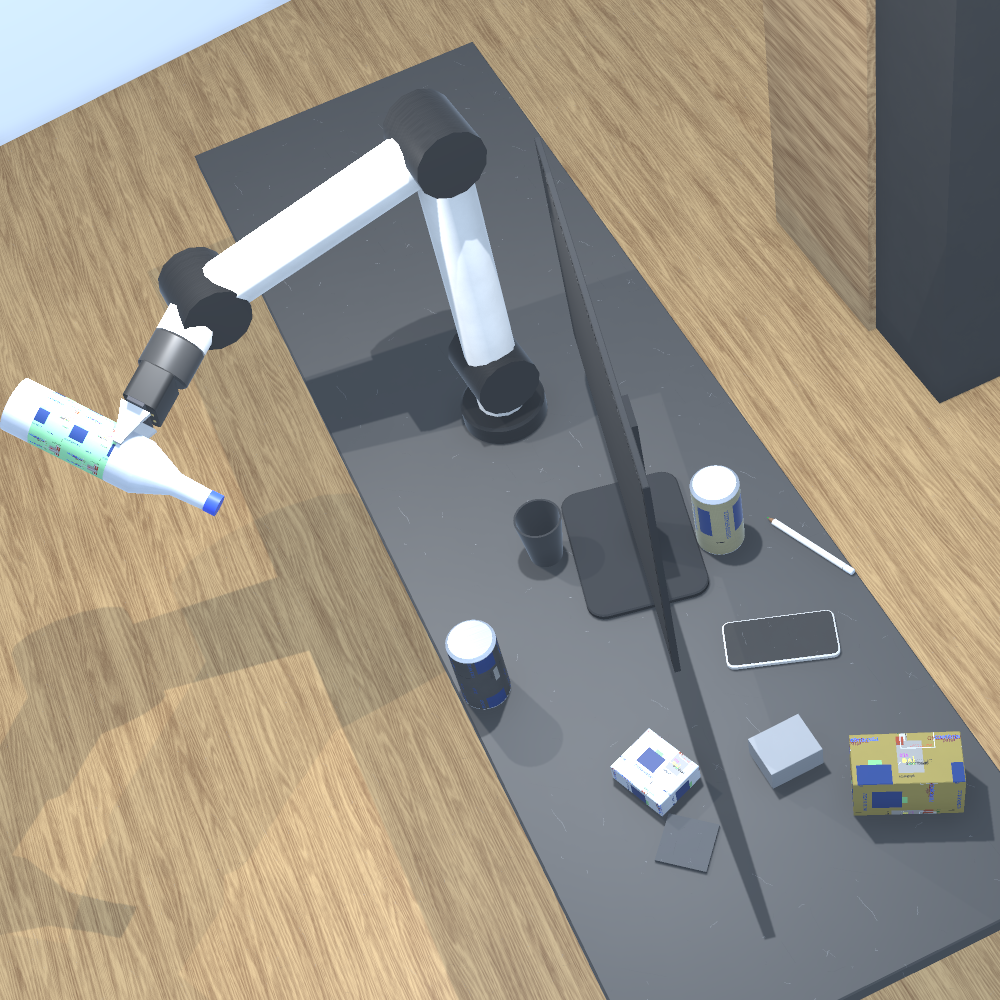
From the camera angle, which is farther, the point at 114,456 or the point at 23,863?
the point at 23,863

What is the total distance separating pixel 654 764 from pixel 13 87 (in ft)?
9.474

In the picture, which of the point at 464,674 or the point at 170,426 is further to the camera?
the point at 170,426

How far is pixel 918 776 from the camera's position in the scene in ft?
6.592

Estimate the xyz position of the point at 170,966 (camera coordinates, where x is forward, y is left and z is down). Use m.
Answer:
(2.877, 0.554, 0.784)

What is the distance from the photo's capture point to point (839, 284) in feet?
11.505

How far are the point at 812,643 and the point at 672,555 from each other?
0.236m

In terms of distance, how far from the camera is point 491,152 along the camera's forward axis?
294.0 centimetres

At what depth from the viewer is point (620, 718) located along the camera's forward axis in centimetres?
221.7

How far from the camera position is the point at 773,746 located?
2114 millimetres

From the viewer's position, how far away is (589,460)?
2.488 metres

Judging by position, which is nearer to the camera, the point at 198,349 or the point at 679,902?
the point at 679,902

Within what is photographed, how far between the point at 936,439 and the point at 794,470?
10.86 inches

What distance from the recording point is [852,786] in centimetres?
204.1

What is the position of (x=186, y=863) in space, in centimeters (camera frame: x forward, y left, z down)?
(299.2, 54.8, 63.5)

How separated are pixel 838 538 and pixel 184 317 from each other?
1420mm

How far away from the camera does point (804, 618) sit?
7.385ft
